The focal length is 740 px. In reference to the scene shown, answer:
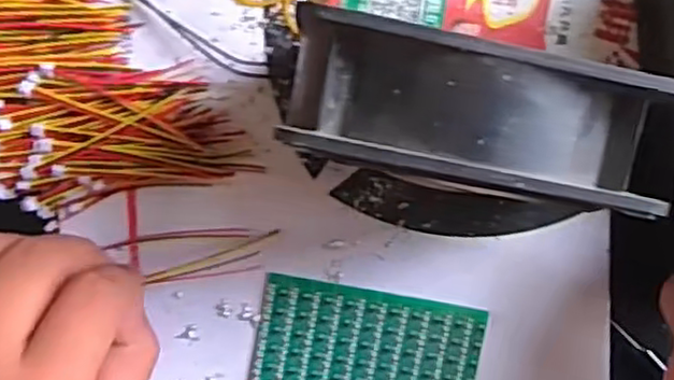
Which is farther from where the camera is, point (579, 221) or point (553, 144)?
point (579, 221)

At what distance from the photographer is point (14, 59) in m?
0.312

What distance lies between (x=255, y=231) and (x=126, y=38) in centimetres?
9.7

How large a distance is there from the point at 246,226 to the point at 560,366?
156 mm

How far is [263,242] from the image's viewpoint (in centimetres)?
32.5

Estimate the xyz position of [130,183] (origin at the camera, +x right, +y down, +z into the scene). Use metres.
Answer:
(-0.087, -0.002, 0.320)

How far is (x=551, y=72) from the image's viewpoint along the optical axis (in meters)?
0.211

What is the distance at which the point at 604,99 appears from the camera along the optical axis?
22.3cm

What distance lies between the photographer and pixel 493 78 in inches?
8.20

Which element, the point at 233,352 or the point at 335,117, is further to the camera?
the point at 233,352

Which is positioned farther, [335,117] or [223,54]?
[223,54]

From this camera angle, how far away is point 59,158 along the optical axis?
306 mm

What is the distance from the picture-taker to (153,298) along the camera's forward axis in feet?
1.063

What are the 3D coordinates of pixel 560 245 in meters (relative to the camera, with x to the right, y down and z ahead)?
(0.101, 0.026, 0.327)

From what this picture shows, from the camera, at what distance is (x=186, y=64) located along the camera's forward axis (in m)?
0.323

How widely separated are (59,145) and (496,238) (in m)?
0.189

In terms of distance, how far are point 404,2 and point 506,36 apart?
0.153 feet

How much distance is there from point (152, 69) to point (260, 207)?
73 mm

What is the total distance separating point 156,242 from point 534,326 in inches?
6.78

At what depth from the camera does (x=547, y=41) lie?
1.067ft

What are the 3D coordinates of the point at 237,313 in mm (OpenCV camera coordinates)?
(-44, 55, 325)
